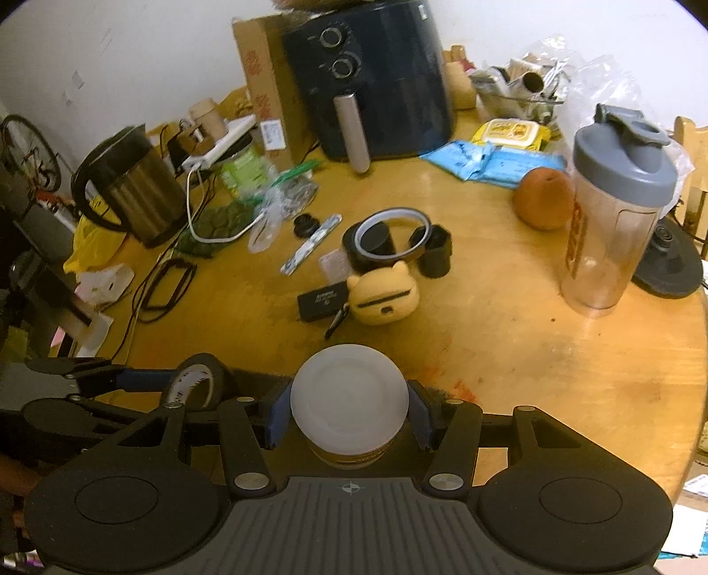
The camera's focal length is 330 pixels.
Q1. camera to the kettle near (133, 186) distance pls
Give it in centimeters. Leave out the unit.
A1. 55.1

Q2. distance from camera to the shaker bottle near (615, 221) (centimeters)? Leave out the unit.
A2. 18.4

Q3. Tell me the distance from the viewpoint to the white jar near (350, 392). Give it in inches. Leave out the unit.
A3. 5.0

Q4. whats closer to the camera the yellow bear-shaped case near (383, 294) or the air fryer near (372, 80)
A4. yellow bear-shaped case

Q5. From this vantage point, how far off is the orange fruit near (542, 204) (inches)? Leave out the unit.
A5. 12.8

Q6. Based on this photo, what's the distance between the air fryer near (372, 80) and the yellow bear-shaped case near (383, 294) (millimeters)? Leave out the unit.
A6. 355

